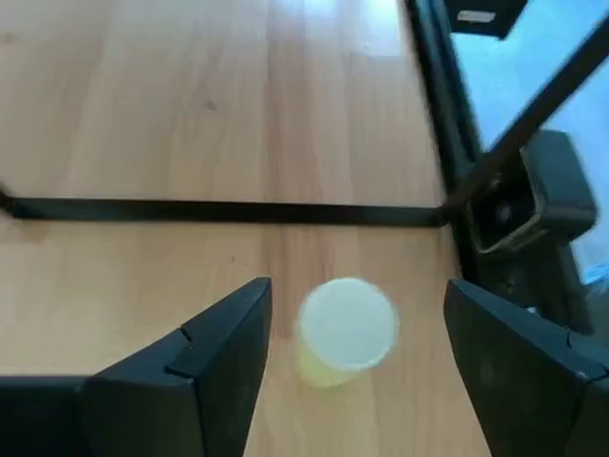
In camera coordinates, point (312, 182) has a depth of 21.5 cm.
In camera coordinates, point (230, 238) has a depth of 19.5 cm.
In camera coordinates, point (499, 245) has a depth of 17.6 cm.
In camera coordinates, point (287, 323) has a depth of 17.8 cm.
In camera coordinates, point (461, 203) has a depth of 19.8 cm.
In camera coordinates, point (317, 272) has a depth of 19.1 cm.
